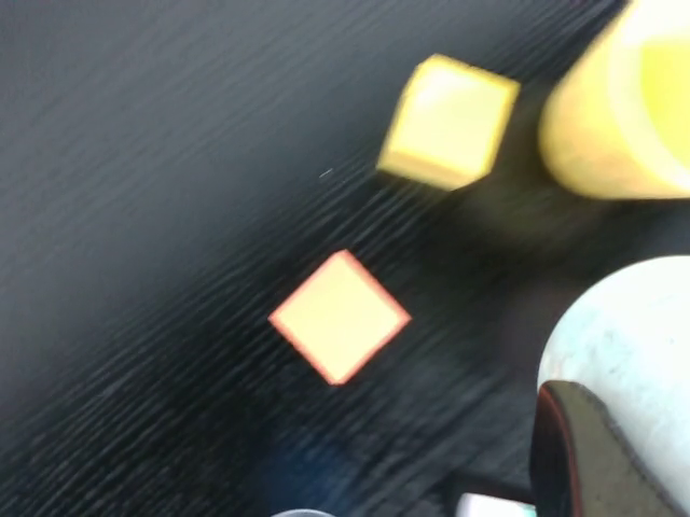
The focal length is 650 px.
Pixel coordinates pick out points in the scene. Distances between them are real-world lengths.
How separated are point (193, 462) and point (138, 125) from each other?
0.477 ft

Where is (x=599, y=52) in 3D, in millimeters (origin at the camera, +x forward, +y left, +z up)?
(211, -80, 68)

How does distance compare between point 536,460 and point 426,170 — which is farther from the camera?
point 426,170

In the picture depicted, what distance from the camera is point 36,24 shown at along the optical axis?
28.6 cm

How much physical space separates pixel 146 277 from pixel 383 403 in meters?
0.115

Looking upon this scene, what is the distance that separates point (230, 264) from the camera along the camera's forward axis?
281mm

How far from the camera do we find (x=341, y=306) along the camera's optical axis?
0.236 meters

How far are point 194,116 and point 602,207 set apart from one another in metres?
0.182

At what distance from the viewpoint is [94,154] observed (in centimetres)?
28.4

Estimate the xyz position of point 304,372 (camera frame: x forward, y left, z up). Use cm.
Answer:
(28.0, 1.8, -4.6)

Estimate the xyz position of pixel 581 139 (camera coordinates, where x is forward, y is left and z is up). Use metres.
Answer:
(0.227, -0.080, 0.043)

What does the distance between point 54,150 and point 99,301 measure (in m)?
0.068

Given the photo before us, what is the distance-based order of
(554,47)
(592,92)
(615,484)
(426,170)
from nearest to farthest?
1. (615,484)
2. (592,92)
3. (426,170)
4. (554,47)

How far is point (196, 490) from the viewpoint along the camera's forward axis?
0.273 meters

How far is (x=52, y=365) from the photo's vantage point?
0.275 meters

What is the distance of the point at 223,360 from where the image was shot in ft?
0.910

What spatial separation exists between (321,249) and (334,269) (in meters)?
0.046

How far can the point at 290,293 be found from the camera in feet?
0.915

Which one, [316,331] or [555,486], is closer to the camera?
[555,486]

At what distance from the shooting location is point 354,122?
287 millimetres

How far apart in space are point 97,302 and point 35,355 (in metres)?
0.033

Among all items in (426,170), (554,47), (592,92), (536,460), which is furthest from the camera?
(554,47)

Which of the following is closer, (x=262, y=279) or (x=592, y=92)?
(x=592, y=92)
